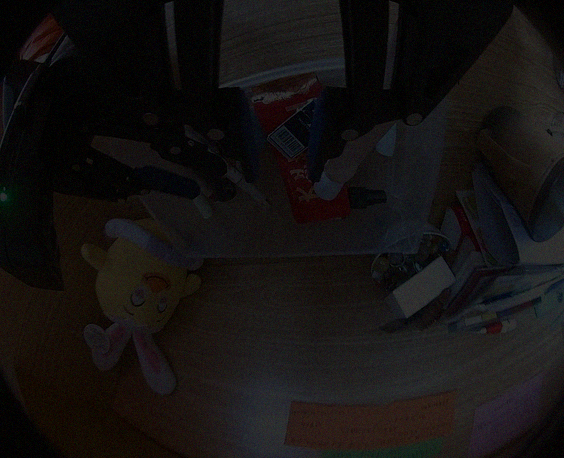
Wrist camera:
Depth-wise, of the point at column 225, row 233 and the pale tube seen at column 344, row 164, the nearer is the pale tube seen at column 344, row 164.
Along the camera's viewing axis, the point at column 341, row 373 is 21.2 cm out.
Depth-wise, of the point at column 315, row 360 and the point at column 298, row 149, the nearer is the point at column 298, row 149.
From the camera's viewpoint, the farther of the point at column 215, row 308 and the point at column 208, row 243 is the point at column 215, row 308.
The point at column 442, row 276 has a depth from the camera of 17.8 cm.
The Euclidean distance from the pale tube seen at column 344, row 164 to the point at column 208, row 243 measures 17.7 cm.
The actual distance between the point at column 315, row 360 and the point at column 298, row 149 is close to 23.9 cm.
